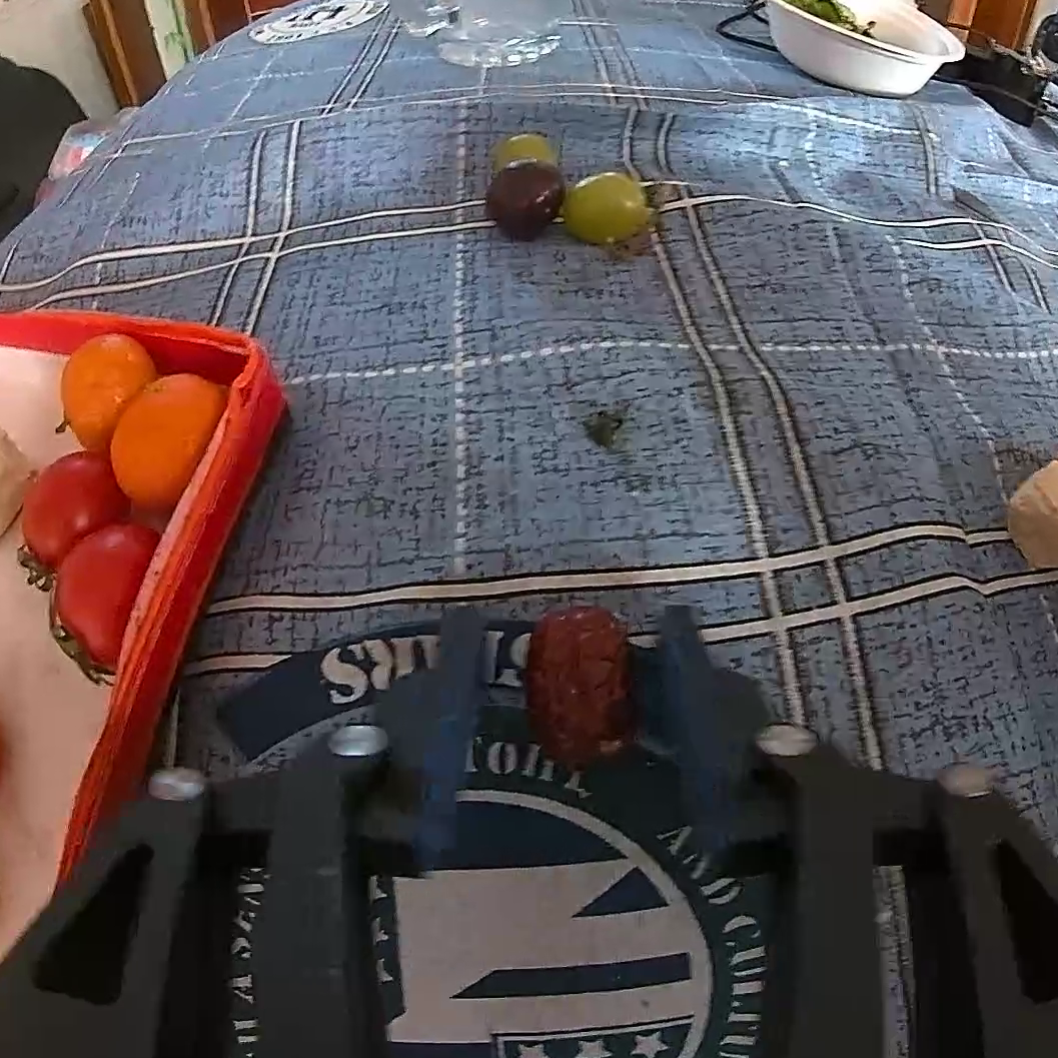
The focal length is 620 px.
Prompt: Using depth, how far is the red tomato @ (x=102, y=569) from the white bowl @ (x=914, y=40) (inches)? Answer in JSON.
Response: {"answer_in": 20.4}

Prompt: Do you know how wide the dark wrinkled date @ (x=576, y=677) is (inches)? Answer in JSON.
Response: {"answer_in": 0.7}

